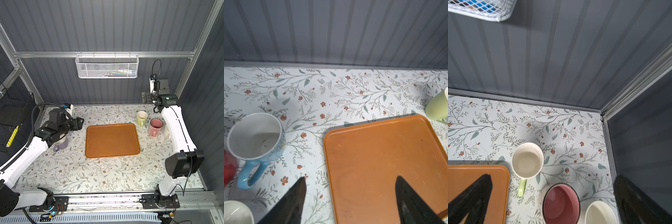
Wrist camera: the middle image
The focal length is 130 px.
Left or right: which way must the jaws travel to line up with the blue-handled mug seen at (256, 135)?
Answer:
Left
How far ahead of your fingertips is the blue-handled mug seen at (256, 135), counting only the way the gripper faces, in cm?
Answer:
Around 16.2 centimeters
